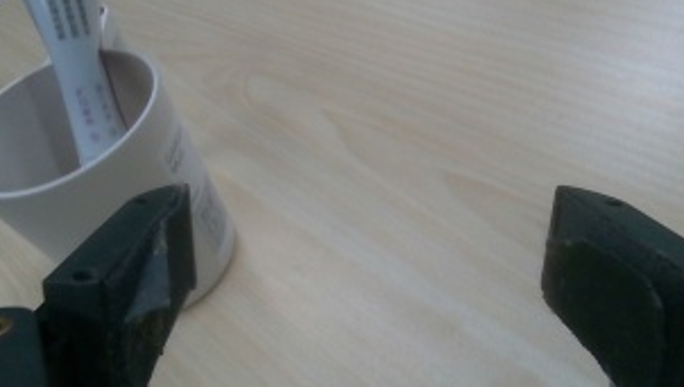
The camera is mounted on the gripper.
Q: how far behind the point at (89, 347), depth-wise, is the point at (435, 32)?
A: 26.1 cm
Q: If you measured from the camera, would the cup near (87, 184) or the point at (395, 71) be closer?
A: the cup near (87, 184)
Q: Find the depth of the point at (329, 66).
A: 32.2 cm
